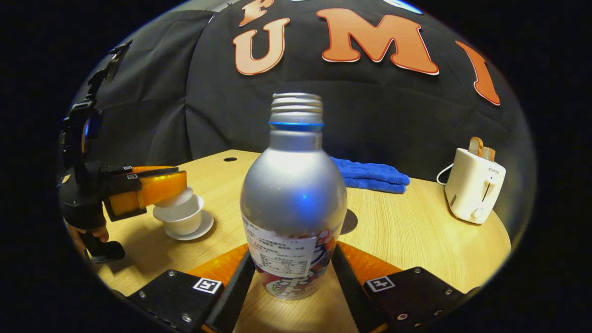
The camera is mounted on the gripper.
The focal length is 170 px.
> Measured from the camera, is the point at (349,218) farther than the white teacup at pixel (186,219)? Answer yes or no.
Yes
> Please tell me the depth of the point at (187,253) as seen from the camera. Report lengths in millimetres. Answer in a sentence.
The camera sees the point at (187,253) at a depth of 154 millimetres.
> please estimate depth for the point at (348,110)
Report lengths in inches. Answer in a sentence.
Measured from the camera, the point at (348,110) is 16.6 inches away.
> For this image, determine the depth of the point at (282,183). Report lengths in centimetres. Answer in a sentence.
Seen from the camera, the point at (282,183) lies at a depth of 7.2 centimetres.
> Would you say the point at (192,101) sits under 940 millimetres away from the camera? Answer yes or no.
Yes
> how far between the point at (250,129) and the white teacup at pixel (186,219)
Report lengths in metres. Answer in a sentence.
The segment joining the point at (250,129) and the white teacup at pixel (186,219) has a length of 0.486 metres.
